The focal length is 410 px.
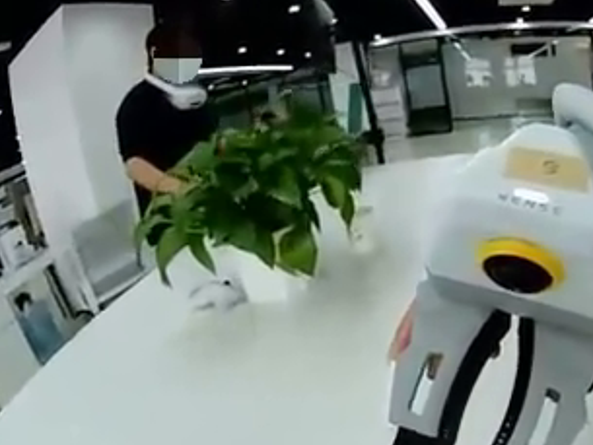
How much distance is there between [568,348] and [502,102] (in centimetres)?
625.5

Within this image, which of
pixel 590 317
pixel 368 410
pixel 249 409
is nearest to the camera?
pixel 590 317

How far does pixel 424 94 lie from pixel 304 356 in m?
6.023

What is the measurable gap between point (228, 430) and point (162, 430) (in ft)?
0.339

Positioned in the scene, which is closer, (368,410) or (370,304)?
(368,410)

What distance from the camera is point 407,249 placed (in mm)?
774

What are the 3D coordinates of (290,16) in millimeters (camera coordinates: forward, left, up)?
(4939, 260, 2700)

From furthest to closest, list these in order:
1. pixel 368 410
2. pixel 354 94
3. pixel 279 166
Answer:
pixel 354 94, pixel 279 166, pixel 368 410

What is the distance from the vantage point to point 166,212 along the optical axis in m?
0.637

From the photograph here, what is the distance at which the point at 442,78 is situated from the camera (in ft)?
18.614

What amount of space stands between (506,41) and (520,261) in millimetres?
6391

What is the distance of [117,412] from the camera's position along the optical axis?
1.717ft

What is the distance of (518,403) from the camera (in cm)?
12.8

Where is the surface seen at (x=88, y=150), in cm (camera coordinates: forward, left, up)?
(279.9, 160.4, 60.1)

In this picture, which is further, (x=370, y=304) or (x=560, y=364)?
(x=370, y=304)

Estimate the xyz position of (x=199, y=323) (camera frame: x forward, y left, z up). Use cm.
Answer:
(72.2, 18.3, -17.3)

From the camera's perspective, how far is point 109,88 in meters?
2.938

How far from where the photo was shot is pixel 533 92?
512.1cm

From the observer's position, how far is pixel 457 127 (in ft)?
18.524

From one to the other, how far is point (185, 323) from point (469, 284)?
0.681m

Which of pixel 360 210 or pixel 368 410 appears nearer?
pixel 368 410

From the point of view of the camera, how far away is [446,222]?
0.122 meters

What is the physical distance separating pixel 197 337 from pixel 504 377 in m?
0.501
